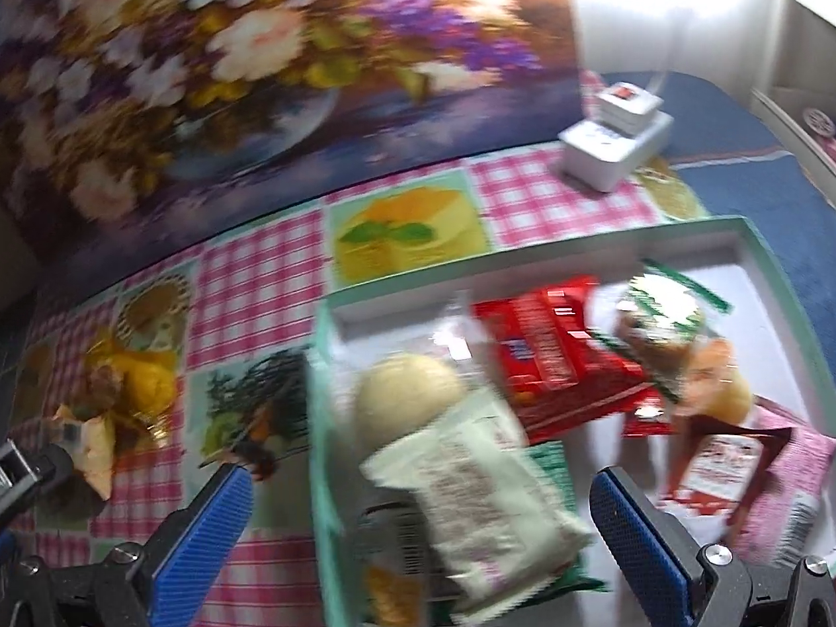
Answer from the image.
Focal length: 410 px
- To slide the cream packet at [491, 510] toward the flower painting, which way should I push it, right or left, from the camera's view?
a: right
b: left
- b
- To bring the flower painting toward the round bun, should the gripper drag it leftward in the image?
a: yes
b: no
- b
